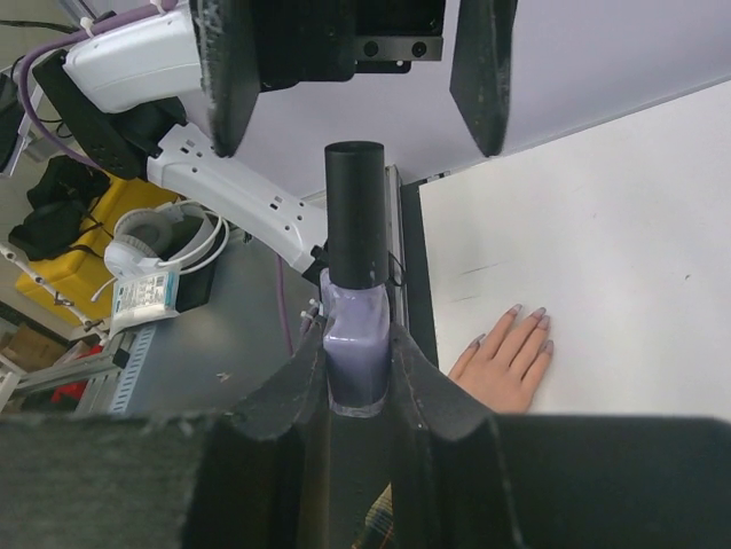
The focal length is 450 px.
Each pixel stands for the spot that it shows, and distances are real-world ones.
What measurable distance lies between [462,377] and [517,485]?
0.44m

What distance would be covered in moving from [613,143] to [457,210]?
229 mm

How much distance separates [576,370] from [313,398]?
0.43m

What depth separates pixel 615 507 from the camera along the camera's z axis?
3.0 cm

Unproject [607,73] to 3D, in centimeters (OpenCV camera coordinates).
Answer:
(36.9, -30.5, 67.7)

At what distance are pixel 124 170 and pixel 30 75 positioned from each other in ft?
0.34

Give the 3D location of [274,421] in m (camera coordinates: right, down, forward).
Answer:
(-0.014, 0.023, 0.070)

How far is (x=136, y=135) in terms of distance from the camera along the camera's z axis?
1.367 ft

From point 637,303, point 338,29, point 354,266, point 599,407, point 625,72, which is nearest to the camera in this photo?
point 354,266

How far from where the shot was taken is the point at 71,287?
7.175 ft

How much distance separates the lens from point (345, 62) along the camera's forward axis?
176 mm

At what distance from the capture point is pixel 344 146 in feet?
0.34

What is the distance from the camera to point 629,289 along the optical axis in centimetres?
47.4

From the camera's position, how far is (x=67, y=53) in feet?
1.19

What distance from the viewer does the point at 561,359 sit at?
0.46 meters

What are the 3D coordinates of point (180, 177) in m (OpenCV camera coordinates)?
(-0.183, -0.096, 0.441)

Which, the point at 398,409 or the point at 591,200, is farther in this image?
the point at 591,200

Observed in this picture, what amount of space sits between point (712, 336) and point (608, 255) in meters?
0.14

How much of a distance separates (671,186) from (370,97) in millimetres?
437

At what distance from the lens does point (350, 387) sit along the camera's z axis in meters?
0.11

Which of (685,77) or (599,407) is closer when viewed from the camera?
(599,407)

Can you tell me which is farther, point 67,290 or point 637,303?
point 67,290

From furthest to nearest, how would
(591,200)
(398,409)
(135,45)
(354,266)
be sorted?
(591,200), (135,45), (354,266), (398,409)
